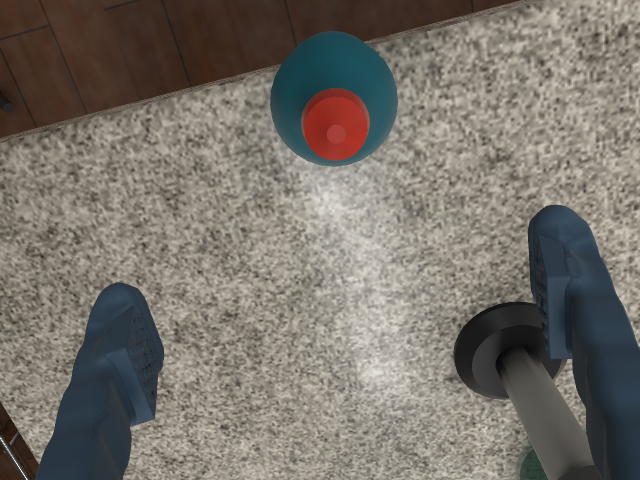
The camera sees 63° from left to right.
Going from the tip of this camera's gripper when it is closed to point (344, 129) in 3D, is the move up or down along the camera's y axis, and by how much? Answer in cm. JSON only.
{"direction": "up", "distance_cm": 6.2}

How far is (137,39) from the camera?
125.8cm

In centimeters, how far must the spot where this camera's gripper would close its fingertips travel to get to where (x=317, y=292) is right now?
27.0

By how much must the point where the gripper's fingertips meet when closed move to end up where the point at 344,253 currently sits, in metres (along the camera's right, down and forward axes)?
(0.015, -0.004, 0.254)

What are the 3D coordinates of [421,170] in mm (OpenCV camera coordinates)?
(78, -53, 401)

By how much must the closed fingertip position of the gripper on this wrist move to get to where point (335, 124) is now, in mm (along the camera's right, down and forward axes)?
(1, -64, 43)

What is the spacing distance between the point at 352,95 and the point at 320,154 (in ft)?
0.098

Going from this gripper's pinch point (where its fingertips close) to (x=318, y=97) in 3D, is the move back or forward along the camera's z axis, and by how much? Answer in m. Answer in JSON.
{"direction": "forward", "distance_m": 0.055}

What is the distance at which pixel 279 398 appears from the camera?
1.606 ft

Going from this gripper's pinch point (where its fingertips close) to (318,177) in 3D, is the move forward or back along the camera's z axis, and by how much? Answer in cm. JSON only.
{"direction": "forward", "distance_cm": 22.8}

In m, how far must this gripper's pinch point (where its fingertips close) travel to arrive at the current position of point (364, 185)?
0.239

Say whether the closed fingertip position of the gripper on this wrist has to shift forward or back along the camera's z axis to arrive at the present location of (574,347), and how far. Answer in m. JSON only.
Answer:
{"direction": "back", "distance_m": 0.056}

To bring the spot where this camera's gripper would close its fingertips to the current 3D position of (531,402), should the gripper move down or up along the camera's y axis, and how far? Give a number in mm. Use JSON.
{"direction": "down", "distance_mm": 104}

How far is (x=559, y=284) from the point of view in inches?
5.13

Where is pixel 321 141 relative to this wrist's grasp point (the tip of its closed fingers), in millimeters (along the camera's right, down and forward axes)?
(-5, -58, 50)

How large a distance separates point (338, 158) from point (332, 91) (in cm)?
3.0

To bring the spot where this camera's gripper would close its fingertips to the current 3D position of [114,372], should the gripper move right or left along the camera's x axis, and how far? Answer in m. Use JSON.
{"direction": "left", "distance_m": 0.061}

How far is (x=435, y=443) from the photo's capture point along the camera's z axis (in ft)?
1.670

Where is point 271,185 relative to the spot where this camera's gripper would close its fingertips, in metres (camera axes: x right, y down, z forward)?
(-0.043, -0.058, 0.231)

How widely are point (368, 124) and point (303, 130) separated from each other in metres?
0.029
